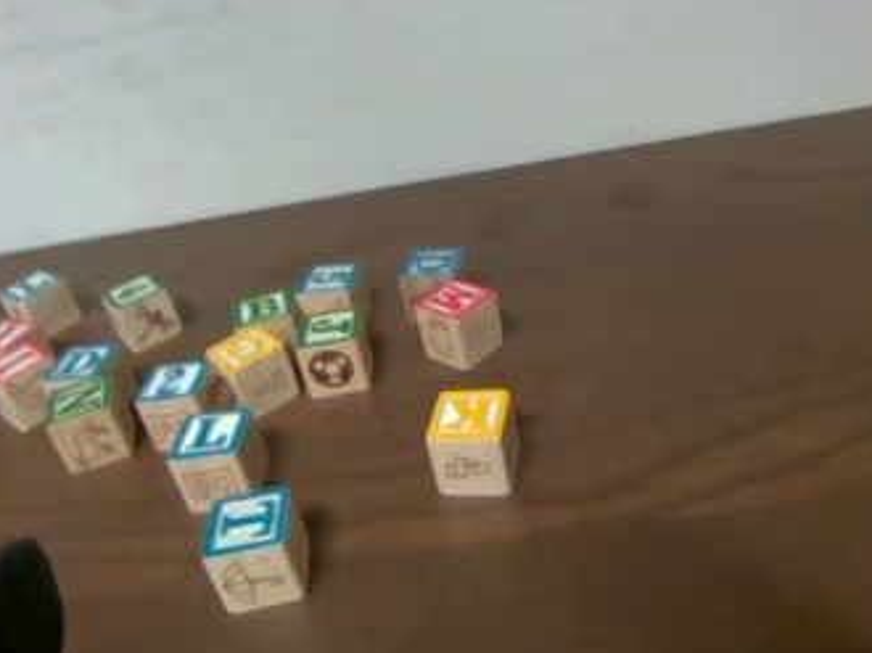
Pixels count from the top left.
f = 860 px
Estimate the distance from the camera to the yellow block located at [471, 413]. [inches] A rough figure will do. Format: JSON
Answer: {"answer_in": 13}
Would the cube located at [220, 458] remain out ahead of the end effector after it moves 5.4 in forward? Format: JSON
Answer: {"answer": true}
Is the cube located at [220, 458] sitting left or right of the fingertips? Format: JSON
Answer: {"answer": "left"}
